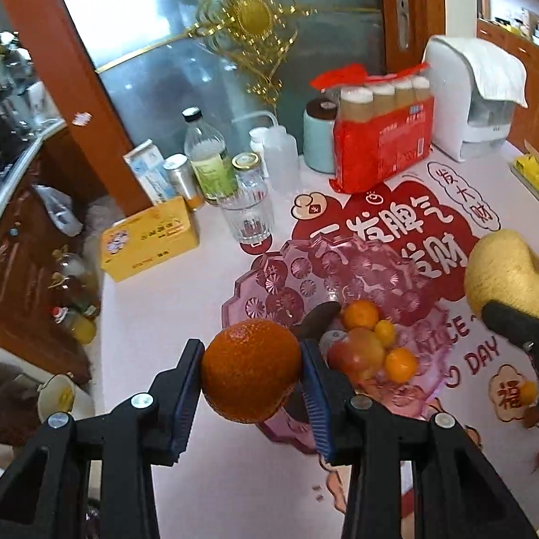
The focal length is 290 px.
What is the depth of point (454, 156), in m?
0.494
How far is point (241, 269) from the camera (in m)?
0.464
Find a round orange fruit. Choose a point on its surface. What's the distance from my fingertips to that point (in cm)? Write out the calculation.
Where the fingertips would meet: at (246, 350), depth ≈ 13.1 cm
Round orange fruit: at (251, 370), depth ≈ 10.3 cm
Ahead = object depth - fingertip depth = 10.3 - 13.1 = -2.8 cm
Right of the fingertips ≈ 0.2 cm
Down from the fingertips ≈ 0.0 cm
Straight-line distance = sqrt(ahead^2 + right^2 + down^2) = sqrt((-2.8)^2 + 0.2^2 + 0.0^2) = 2.8 cm
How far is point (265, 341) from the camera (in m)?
0.109
